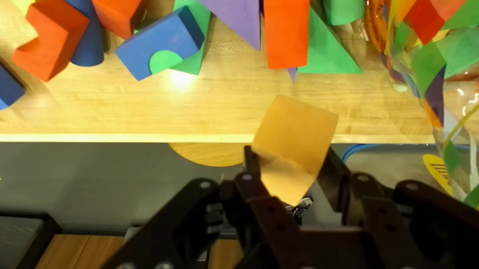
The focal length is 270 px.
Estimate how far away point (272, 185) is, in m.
0.172
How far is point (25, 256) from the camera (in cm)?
231.5
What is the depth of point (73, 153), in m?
1.986
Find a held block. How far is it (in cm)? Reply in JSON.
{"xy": [299, 131], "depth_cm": 14.8}
